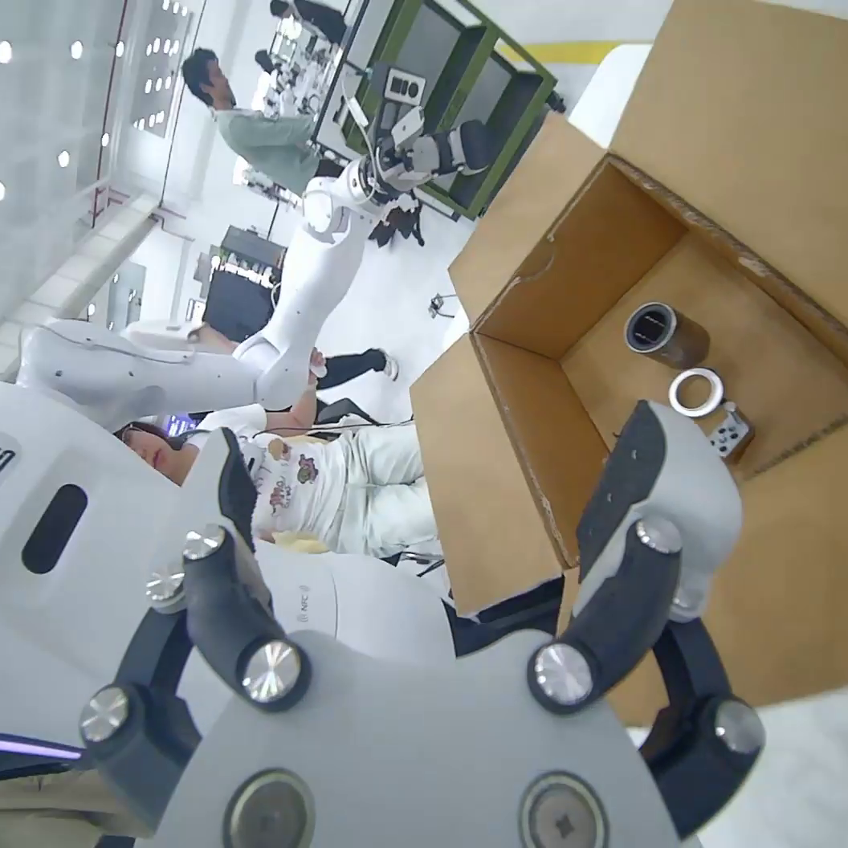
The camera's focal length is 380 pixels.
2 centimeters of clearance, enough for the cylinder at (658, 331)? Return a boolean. False
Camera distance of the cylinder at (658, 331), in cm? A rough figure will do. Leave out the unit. 37
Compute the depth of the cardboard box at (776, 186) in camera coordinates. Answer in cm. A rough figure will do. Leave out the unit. 20
